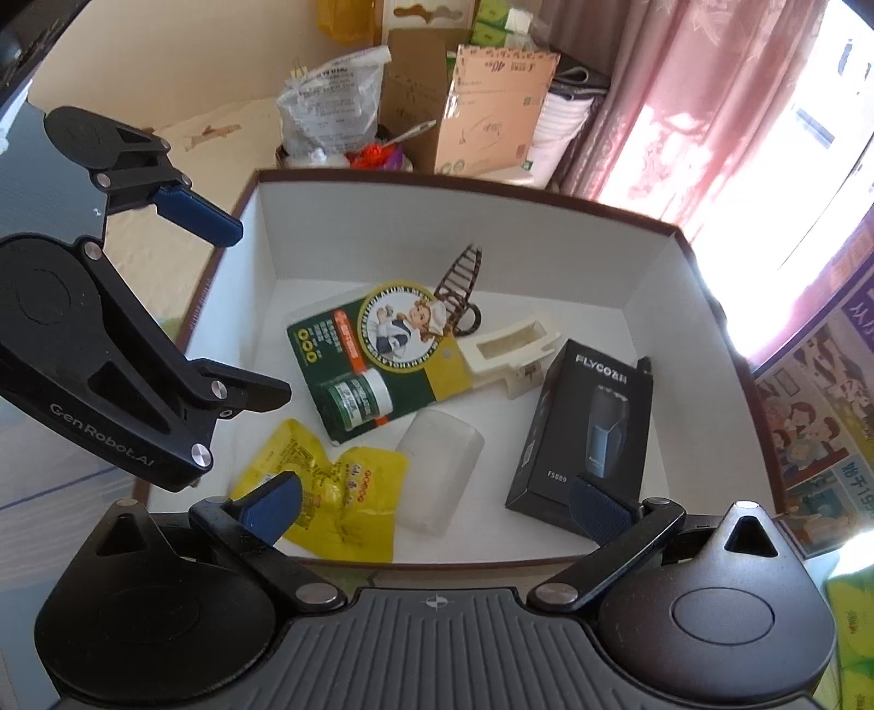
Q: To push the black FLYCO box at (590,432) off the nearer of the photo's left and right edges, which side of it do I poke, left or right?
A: left
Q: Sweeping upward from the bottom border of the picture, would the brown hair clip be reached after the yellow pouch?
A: yes
